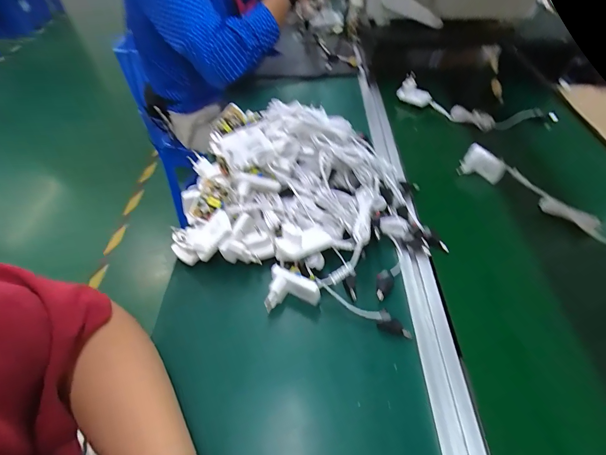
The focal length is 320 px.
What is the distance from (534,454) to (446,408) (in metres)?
0.184

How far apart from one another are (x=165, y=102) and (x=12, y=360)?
0.951 metres

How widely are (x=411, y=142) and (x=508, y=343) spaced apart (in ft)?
1.572

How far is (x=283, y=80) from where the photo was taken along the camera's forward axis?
77.9 cm

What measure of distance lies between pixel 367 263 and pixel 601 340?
30.4 centimetres

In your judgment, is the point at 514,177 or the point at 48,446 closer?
the point at 48,446

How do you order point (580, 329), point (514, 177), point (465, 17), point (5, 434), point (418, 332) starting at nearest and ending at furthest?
point (5, 434), point (418, 332), point (580, 329), point (514, 177), point (465, 17)

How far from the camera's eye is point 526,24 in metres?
0.710

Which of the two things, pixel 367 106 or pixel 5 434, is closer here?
pixel 5 434

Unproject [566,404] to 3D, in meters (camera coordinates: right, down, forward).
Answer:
(0.321, 0.216, 0.394)

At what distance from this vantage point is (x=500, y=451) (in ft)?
1.323

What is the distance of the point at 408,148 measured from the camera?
0.767 metres

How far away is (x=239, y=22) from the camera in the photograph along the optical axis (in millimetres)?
648

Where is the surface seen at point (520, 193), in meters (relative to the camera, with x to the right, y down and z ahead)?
(0.348, -0.054, 0.517)

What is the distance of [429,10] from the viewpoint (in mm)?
694

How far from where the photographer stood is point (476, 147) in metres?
0.530

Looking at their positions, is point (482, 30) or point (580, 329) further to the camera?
point (482, 30)

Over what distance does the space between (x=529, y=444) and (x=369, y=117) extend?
0.578 metres

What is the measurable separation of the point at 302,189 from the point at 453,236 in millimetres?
318

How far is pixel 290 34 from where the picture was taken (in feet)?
2.943

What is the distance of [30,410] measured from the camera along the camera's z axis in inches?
9.24

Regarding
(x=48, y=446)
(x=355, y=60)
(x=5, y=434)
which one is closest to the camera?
(x=5, y=434)

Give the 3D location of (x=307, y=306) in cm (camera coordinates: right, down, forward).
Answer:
(0.5, 9.5, 38.6)
